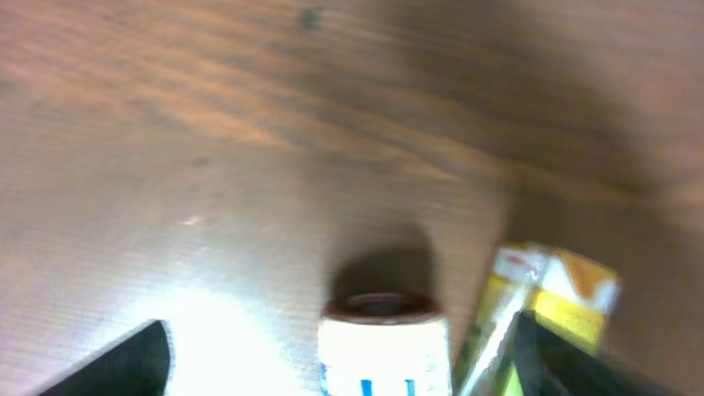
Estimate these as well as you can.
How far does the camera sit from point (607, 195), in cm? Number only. 27.1
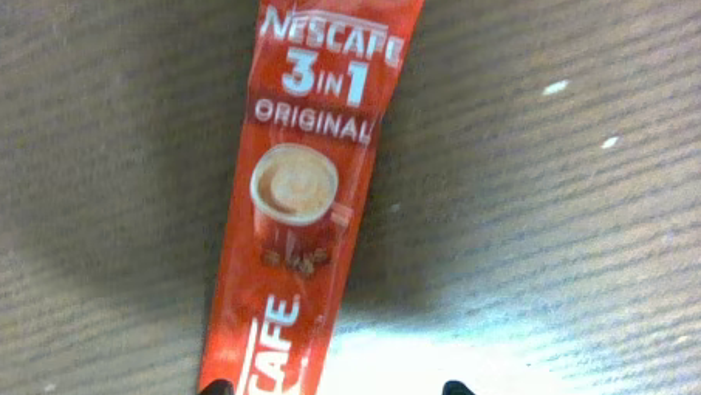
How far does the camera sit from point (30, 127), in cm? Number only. 11.7
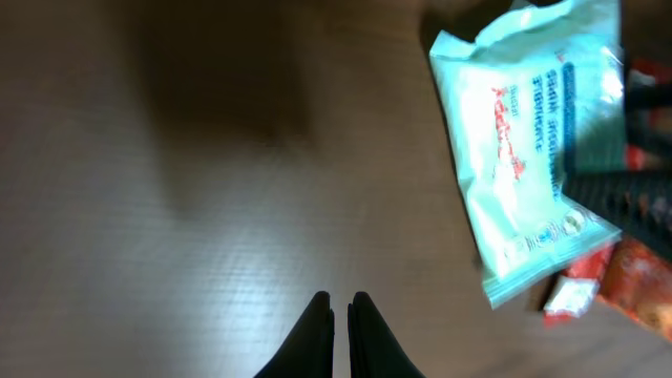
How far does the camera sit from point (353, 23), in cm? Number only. 12.6
